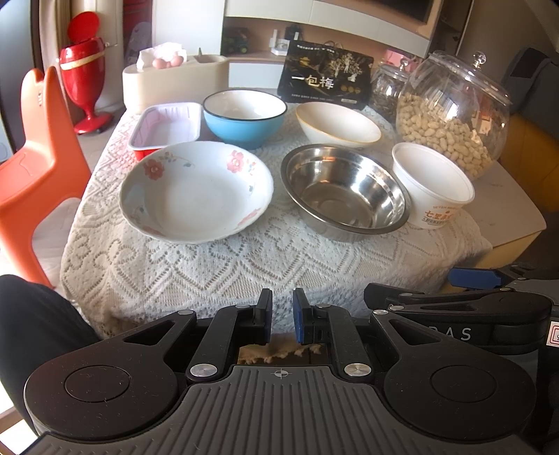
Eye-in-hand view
Question: distance from camera to the spot at 352,352, in mm?
Answer: 69

Question: What's the range from the camera to the spot at 406,24, in mm?
Answer: 1497

Question: which is nearer, the spot at 317,30 or the spot at 106,41
Answer: spot at 106,41

